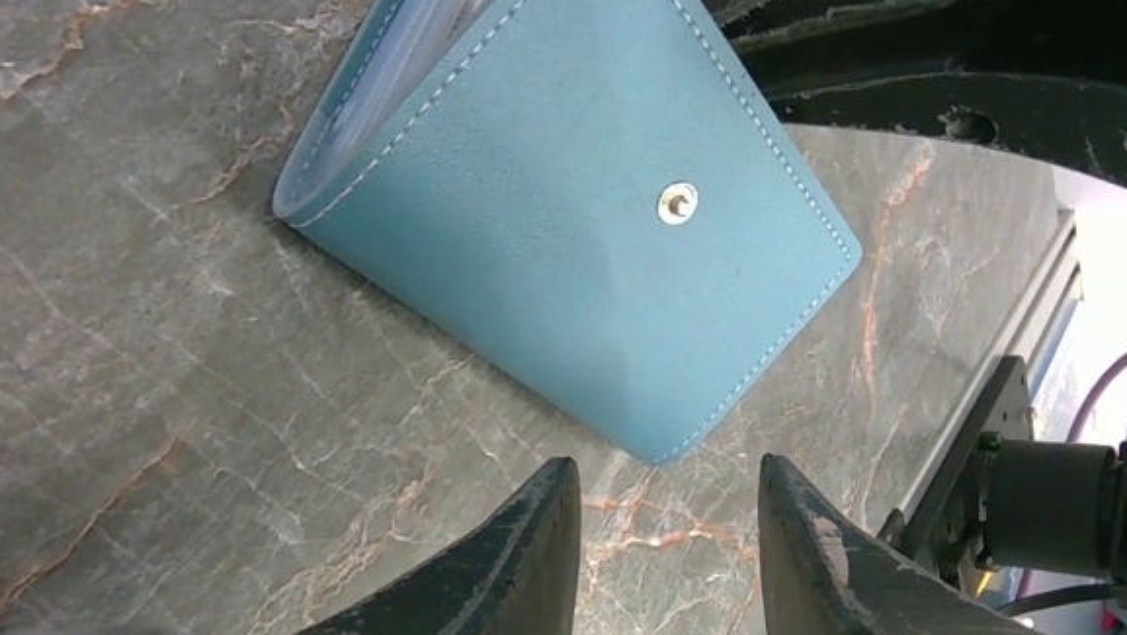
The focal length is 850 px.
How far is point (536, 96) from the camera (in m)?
0.132
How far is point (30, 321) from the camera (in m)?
0.113
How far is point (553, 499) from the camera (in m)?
0.119
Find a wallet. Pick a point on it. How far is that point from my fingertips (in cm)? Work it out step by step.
Where the fingertips would meet: at (666, 477), depth ≈ 14.9 cm
Wallet: at (545, 169), depth ≈ 13.6 cm
Ahead = object depth - fingertip depth = 13.6 - 14.9 = -1.3 cm
Right of the fingertips ≈ -1.9 cm
Down from the fingertips ≈ -5.1 cm
Distance = √(ahead² + right² + down²) = √((-1.3)² + (-1.9)² + (-5.1)²) = 5.6 cm
